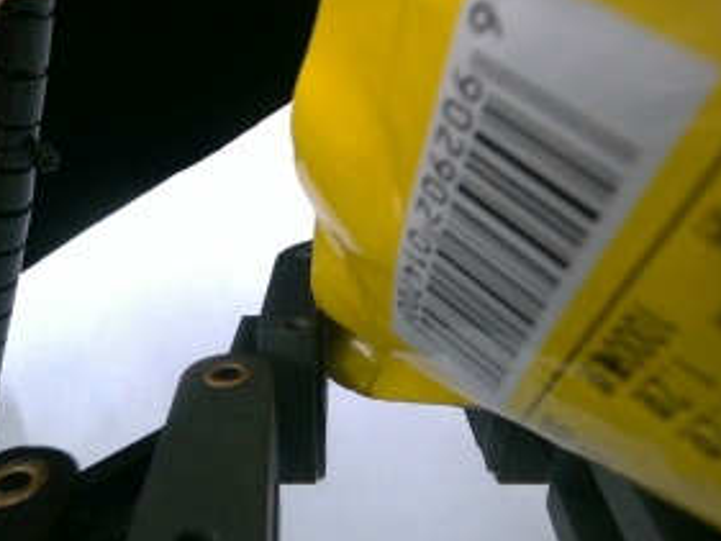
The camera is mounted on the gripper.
the spot at (106, 519) distance from viewpoint (mm): 64
the spot at (114, 367) camera distance (mm): 297
nearer to lens (the spot at (288, 188) / the spot at (637, 16)): spot at (637, 16)
the spot at (114, 216) distance from lens (mm): 398
the spot at (157, 314) camera depth (mm): 317
